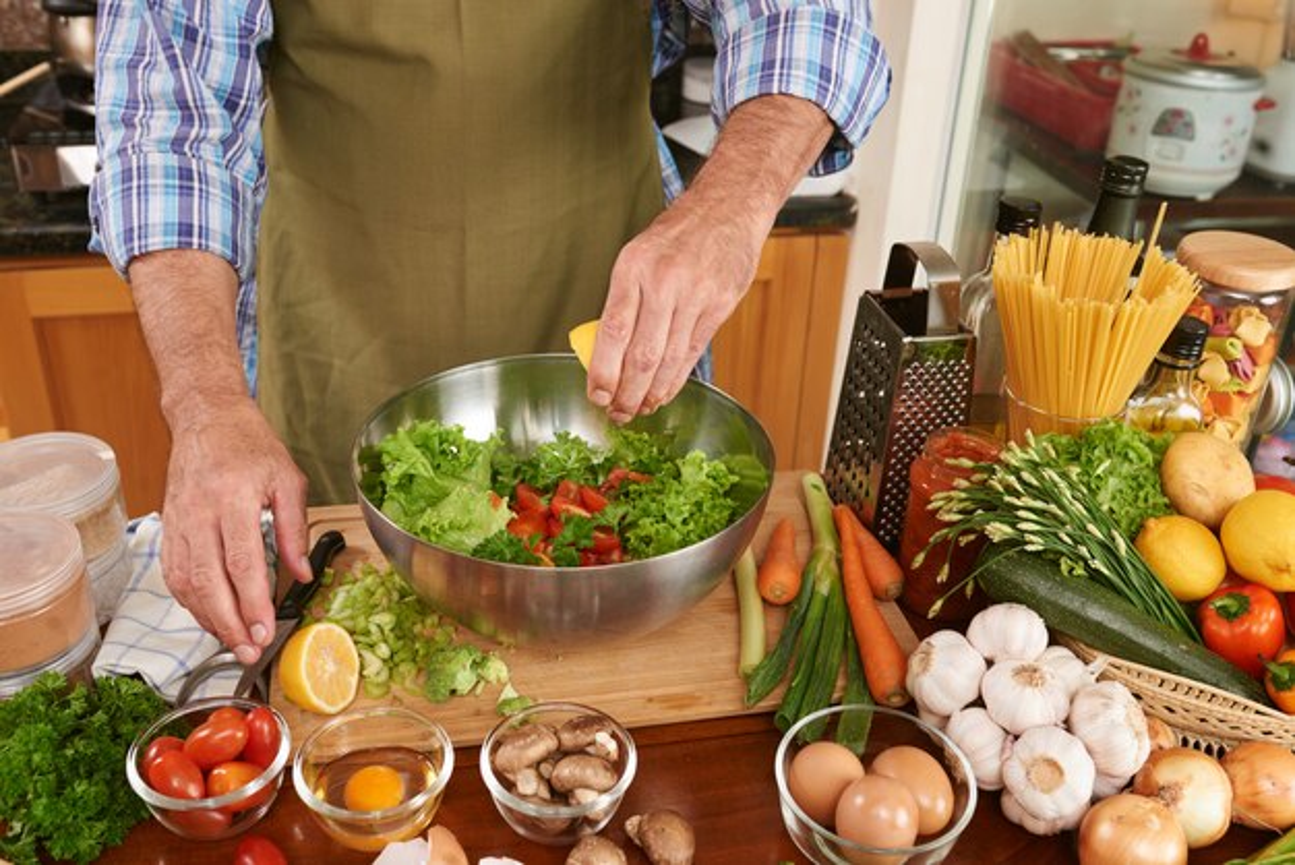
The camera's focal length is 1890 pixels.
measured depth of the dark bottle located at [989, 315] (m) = 1.519
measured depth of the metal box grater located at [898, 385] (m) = 1.417
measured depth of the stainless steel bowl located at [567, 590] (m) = 1.282
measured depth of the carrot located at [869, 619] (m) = 1.375
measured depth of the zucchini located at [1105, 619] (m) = 1.284
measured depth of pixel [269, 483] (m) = 1.279
